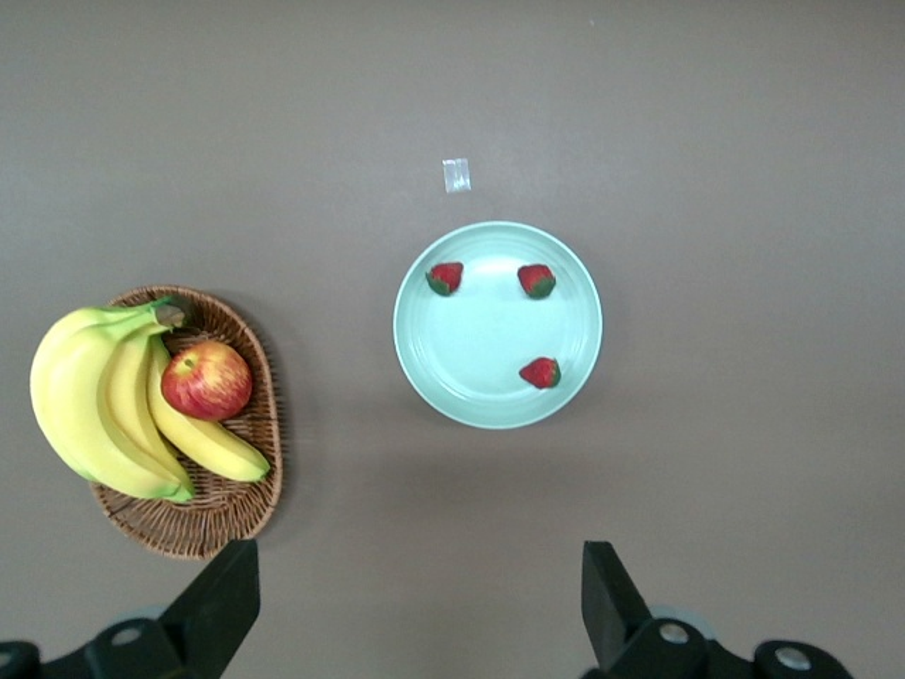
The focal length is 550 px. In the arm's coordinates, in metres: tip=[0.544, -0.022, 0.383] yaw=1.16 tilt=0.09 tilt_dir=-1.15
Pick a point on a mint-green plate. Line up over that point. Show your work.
Mint-green plate: pixel (467, 343)
Spot straight below the gripper: (469, 349)
Gap right in the image ~ -0.001 m
Gap up in the image ~ 0.006 m
Image right, in the arm's axes = (cos(yaw), sin(yaw)) = (cos(1.16), sin(1.16)) = (0.399, 0.917)
Image up, in the arm's axes = (-sin(yaw), cos(yaw)) = (-0.917, 0.399)
Move = gap right * image right + gap up * image up = -0.001 * (0.399, 0.917) + 0.006 * (-0.917, 0.399) = (-0.006, 0.001) m
Goal = tip + move = (0.544, -0.022) + (-0.006, 0.001) = (0.538, -0.021) m
Distance to move = sqrt((-0.006)**2 + 0.001**2) = 0.006 m
Lined up to begin with (within 0.02 m)? 0.006 < 0.02, so yes
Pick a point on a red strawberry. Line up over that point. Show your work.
Red strawberry: pixel (542, 371)
Spot straight below the gripper: (469, 349)
Gap right in the image ~ 0.069 m
Gap up in the image ~ -0.019 m
Image right, in the arm's axes = (cos(yaw), sin(yaw)) = (cos(1.16), sin(1.16)) = (0.399, 0.917)
Image up, in the arm's axes = (-sin(yaw), cos(yaw)) = (-0.917, 0.399)
Move = gap right * image right + gap up * image up = 0.069 * (0.399, 0.917) + (-0.019) * (-0.917, 0.399) = (0.045, 0.056) m
Goal = tip + move = (0.544, -0.022) + (0.045, 0.056) = (0.589, 0.034) m
Distance to move = sqrt(0.045**2 + 0.056**2) = 0.072 m
Lined up to begin with (within 0.02 m)? 0.072 >= 0.02, so no
